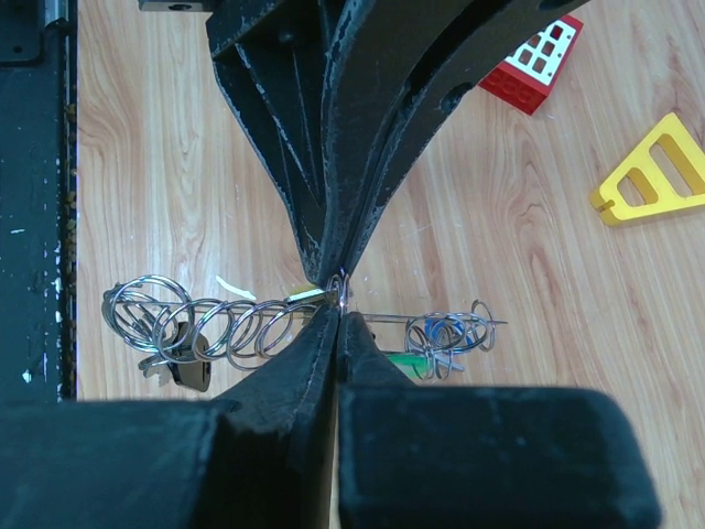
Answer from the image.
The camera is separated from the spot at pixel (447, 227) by 39.3 centimeters.
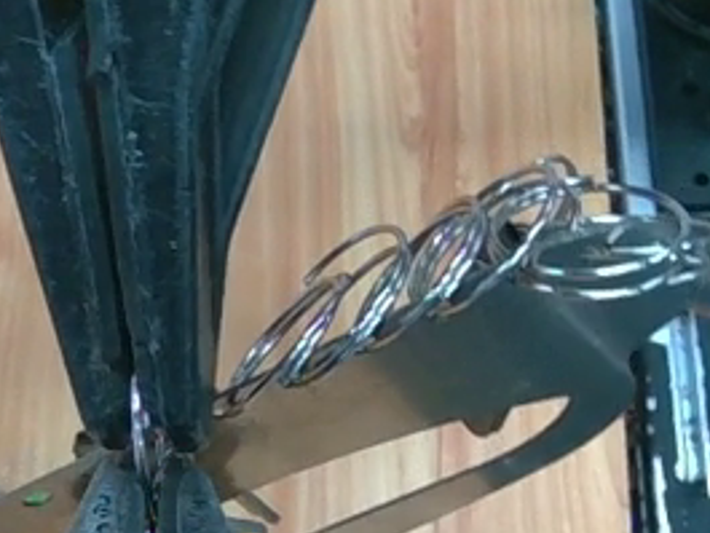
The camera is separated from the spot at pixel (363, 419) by 15.0 centimeters.
